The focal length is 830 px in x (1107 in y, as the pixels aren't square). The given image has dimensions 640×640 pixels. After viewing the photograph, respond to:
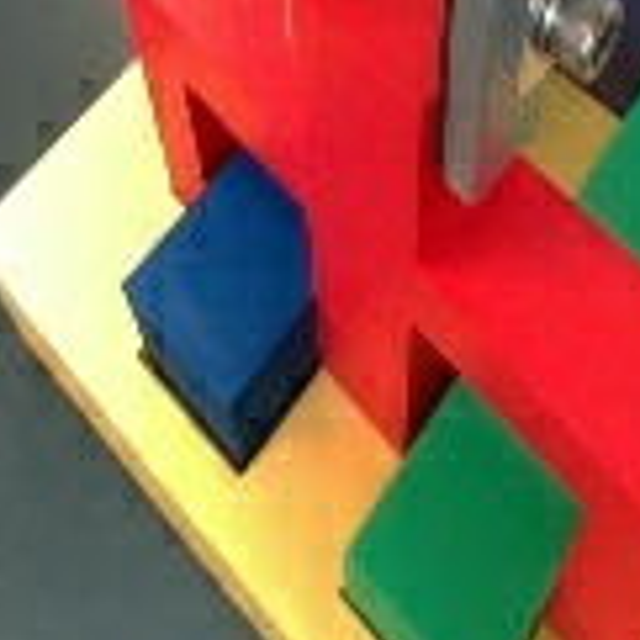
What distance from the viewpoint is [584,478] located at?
0.149m

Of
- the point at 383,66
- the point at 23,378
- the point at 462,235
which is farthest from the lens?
the point at 23,378

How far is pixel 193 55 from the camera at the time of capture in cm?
19.1

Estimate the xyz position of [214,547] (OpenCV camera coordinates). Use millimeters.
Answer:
(-26, 41, 206)

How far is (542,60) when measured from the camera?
0.404ft

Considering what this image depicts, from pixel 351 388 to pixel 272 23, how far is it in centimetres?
7.2

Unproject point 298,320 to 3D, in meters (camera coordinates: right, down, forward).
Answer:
(-0.005, 0.000, 0.198)

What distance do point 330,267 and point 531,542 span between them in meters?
0.063

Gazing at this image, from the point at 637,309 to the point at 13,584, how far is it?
0.649 feet

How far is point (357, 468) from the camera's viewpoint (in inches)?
8.30

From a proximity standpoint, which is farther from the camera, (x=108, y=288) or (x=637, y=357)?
(x=108, y=288)

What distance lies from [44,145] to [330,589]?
0.611 ft

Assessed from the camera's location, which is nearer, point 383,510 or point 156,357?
point 383,510

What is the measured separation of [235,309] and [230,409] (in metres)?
0.019

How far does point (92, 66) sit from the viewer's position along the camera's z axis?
0.329 metres

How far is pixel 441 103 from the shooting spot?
0.135 metres

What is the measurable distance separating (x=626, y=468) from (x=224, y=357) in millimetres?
92

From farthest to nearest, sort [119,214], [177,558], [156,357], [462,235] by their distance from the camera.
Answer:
[177,558] > [119,214] > [156,357] > [462,235]

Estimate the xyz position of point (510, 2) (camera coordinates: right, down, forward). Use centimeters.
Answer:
(2.7, -3.3, 11.3)

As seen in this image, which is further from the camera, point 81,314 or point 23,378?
point 23,378

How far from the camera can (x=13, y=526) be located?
267 mm

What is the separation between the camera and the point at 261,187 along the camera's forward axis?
20.9cm

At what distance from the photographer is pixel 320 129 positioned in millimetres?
161
